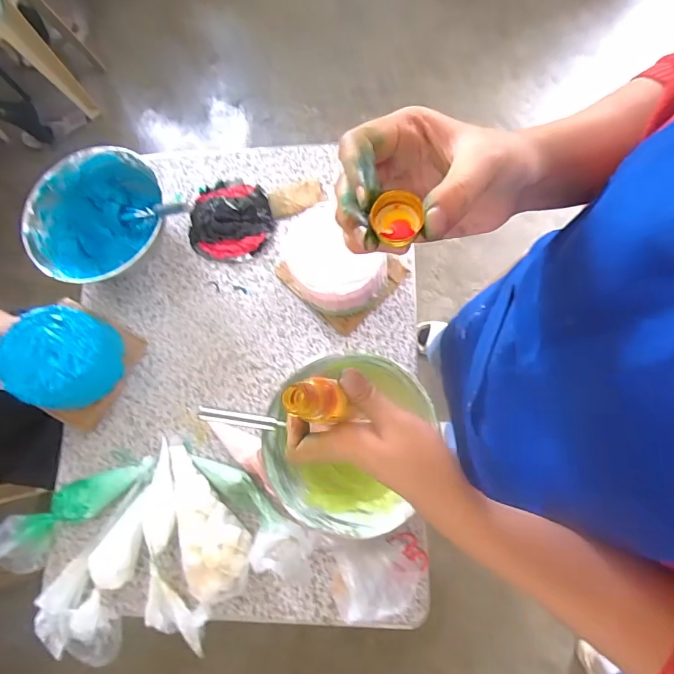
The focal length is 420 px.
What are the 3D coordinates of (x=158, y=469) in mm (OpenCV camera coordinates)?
(-292, 217, 692)

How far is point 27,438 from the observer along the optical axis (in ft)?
2.845

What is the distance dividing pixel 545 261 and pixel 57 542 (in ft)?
2.664

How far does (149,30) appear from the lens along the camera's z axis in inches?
71.42

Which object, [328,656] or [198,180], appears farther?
[328,656]

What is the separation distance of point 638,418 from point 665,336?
4.0 centimetres

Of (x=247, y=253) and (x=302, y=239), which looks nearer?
(x=302, y=239)

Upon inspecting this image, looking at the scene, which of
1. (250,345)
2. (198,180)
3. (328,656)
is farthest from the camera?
(328,656)

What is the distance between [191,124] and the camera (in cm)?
159.8

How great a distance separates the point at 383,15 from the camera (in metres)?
1.768

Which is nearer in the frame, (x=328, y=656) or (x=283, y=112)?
(x=328, y=656)

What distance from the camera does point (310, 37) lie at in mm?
1712

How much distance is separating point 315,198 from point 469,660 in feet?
4.296

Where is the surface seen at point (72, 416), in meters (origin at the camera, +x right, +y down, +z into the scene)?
(-0.439, 0.133, 0.703)

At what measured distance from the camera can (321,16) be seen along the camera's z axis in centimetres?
174.3

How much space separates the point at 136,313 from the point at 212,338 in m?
0.151

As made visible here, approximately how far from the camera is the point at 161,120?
1.614 meters

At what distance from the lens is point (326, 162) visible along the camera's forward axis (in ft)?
2.611

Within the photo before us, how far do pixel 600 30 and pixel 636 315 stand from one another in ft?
7.686

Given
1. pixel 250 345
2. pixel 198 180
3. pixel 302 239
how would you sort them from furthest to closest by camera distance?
pixel 198 180 > pixel 250 345 > pixel 302 239

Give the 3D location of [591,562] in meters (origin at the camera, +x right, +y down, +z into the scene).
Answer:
(0.156, 0.138, 0.260)

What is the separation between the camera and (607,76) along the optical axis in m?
1.922

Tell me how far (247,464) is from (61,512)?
29.9cm
